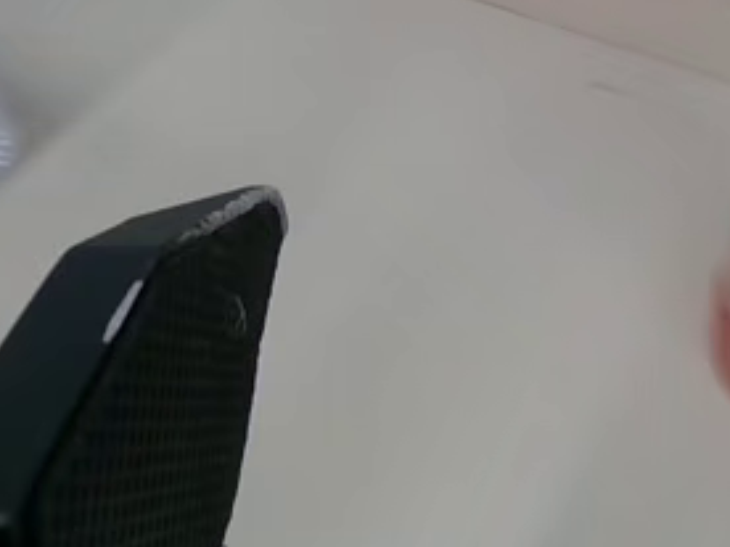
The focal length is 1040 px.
Where along the depth axis is the spot at pixel (46,149), counting from the camera? Answer in cm.
roughly 32.5 centimeters
The spot at pixel (704,469) vs the spot at pixel (178,255), which is nearer the lens?
the spot at pixel (178,255)
What's the depth to the spot at pixel (242,339)? Answer in cm.
roughly 9.6 centimeters
Which is further off, the spot at pixel (228,215) or the spot at pixel (91,93)?
the spot at pixel (91,93)
please estimate depth for the spot at pixel (525,498)
Answer in cm.
roughly 23.6 centimeters
